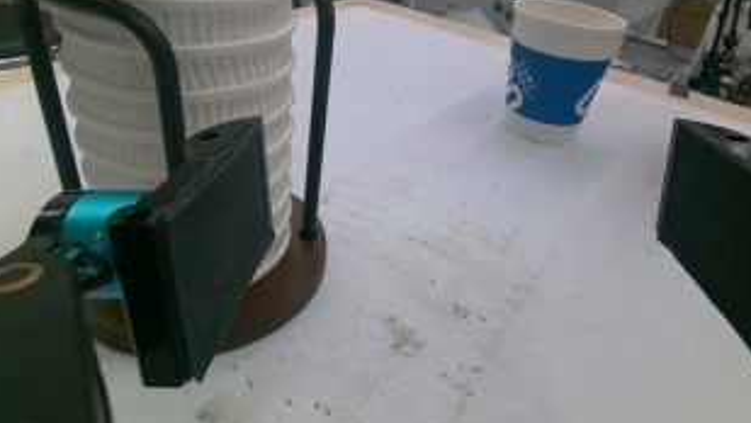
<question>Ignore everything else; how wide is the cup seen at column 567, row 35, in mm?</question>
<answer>Approx. 62 mm</answer>
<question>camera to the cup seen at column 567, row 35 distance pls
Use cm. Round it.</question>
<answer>Approx. 34 cm</answer>
